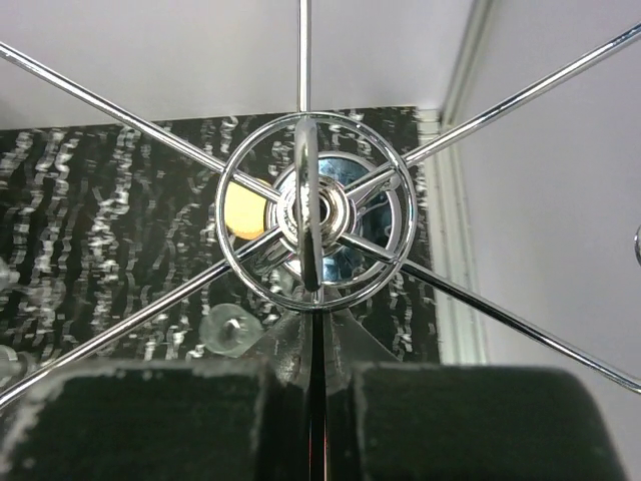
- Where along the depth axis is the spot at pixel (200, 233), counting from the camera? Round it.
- Approximately 71 centimetres
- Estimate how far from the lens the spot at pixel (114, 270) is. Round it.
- Approximately 70 centimetres
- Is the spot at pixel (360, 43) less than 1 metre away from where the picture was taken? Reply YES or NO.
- YES
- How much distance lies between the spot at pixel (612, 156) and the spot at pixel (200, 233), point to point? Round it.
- Approximately 61 centimetres
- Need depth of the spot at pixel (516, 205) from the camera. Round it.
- Approximately 50 centimetres
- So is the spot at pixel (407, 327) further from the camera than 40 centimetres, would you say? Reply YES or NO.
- YES
